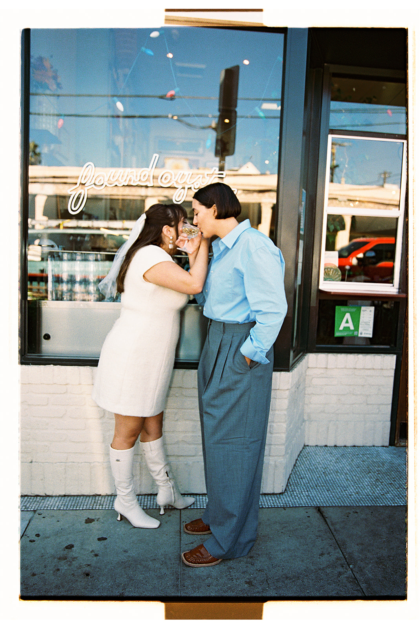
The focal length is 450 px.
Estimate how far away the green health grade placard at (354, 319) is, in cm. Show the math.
Opposite edges: (335, 321), (373, 321)
Physical span ≈ 34.2 cm
Apparent span = 373 - 335 = 38 px
Depth = focal length * physical span / apparent span = 450 * 34.2 / 38 = 405.0 cm
